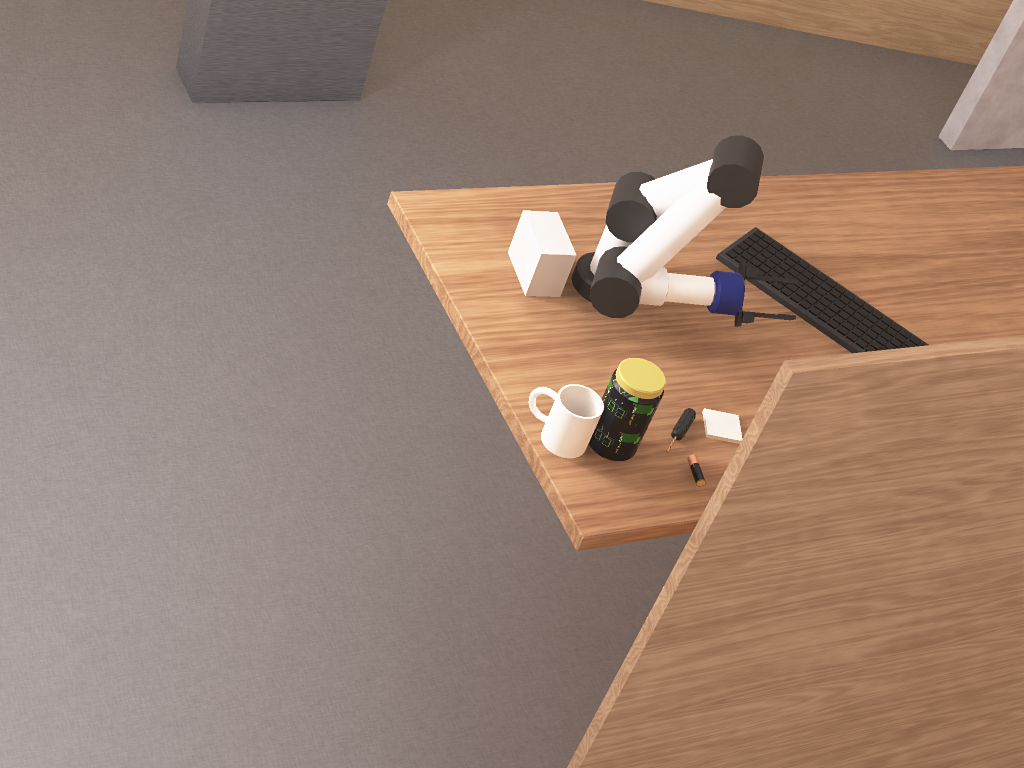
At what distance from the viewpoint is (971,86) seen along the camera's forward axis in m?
4.832

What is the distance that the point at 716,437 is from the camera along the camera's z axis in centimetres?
253.7

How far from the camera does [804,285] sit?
2.868 m

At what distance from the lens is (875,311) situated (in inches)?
112.87

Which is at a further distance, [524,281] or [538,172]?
[538,172]

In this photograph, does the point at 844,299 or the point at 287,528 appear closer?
the point at 844,299

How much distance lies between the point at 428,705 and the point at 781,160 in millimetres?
2203

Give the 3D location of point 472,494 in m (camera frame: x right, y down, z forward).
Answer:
(-0.079, 0.220, 3.386)

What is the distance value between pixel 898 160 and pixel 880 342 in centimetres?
213.5

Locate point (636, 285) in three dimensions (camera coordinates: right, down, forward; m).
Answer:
(0.187, -0.148, 2.563)

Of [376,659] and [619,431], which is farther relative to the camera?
[376,659]

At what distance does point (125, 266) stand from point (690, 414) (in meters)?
1.529

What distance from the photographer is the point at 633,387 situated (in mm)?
2347

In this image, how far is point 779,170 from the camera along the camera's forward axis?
4590 millimetres

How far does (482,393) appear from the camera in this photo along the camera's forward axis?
3.610 m

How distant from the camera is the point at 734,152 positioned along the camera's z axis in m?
2.514

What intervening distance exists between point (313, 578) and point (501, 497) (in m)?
0.465
